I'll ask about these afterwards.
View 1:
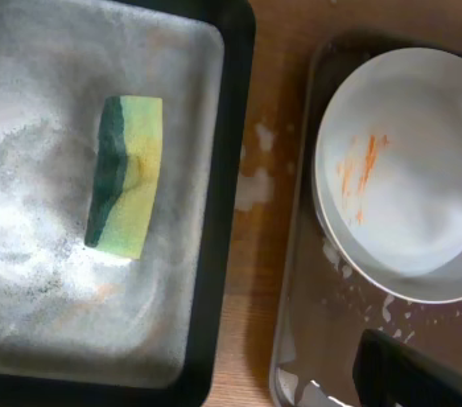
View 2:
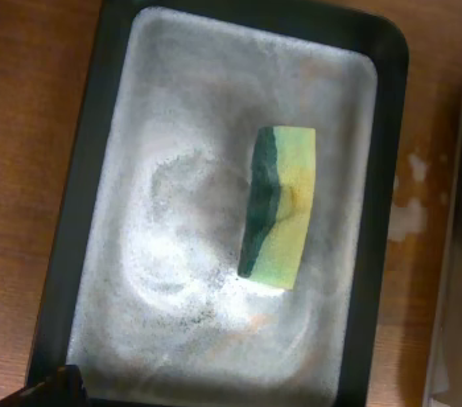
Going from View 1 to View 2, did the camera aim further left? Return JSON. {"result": "yes"}
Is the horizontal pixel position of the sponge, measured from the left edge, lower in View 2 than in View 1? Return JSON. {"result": "no"}
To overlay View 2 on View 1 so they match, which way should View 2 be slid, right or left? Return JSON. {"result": "left"}
